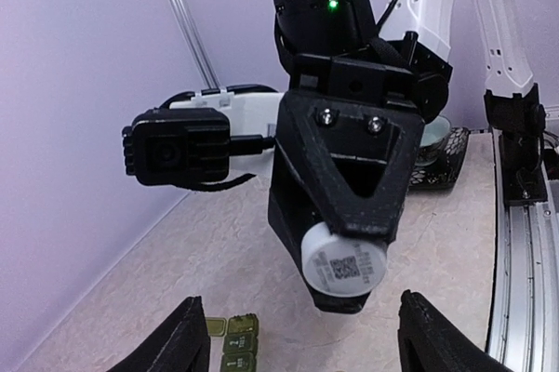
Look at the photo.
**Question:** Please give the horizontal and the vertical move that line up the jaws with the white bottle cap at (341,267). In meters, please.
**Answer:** 0.011 m right / 0.015 m up

